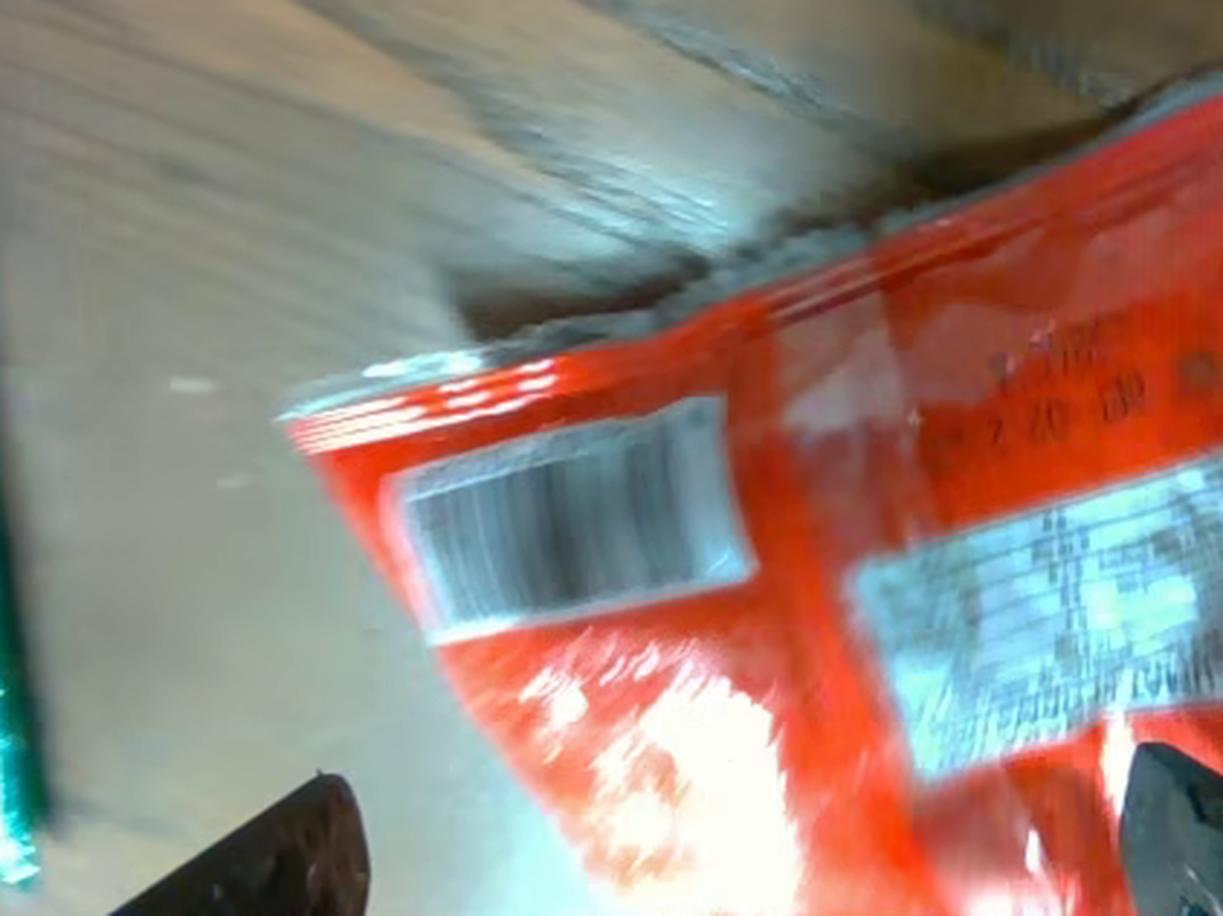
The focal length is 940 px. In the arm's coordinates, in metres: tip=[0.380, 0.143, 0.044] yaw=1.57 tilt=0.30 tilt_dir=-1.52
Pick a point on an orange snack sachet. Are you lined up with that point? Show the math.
Orange snack sachet: pixel (821, 543)
Going straight down, the gripper lands at: (794, 656)
Offset right in the image ≈ 0.003 m
Offset up in the image ≈ 0.017 m
Image right, in the arm's axes = (cos(yaw), sin(yaw)) = (cos(1.57), sin(1.57)) = (0.001, 1.000)
Image up, in the arm's axes = (-sin(yaw), cos(yaw)) = (-1.000, 0.001)
Move = offset right × image right + offset up × image up = 0.003 × (0.001, 1.000) + 0.017 × (-1.000, 0.001) = (-0.017, 0.003) m
Target = tip + move = (0.380, 0.143) + (-0.017, 0.003) = (0.363, 0.146) m
Distance to move = √((-0.017)² + 0.003²) = 0.017 m
Lined up (within 0.02 m)? 0.017 < 0.02, so yes
